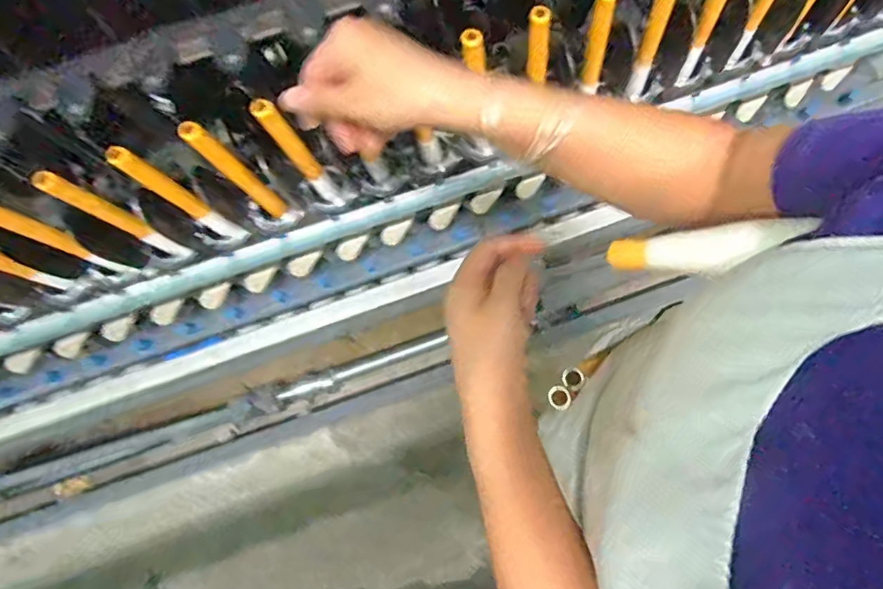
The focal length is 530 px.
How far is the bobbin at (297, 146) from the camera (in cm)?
59.3
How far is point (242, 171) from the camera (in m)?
0.58
